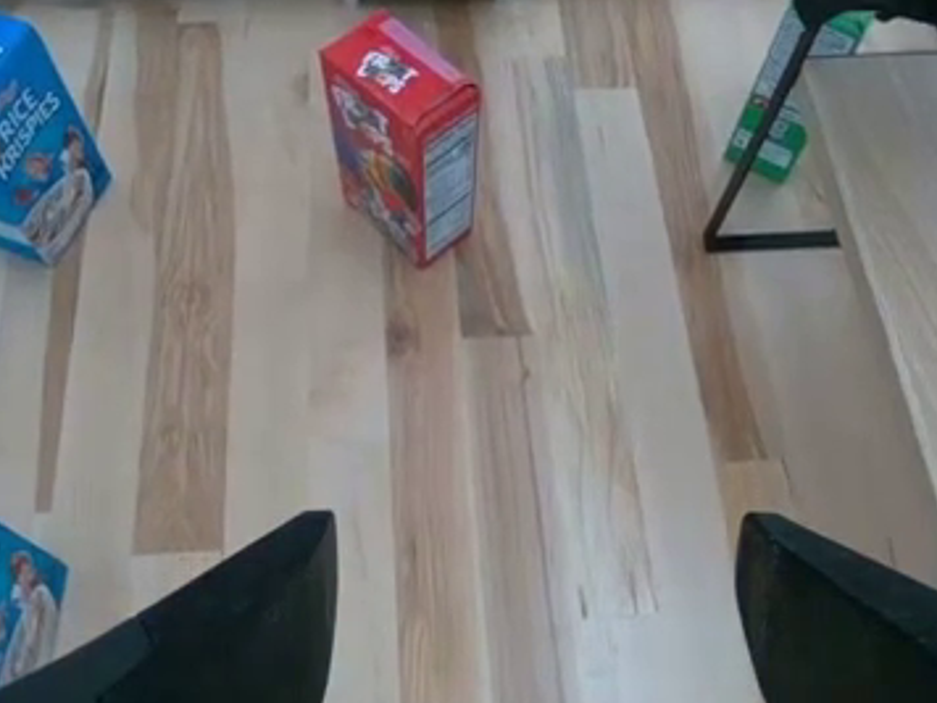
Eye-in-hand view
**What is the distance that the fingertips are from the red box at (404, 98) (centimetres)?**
Around 34.4 cm to the red box.

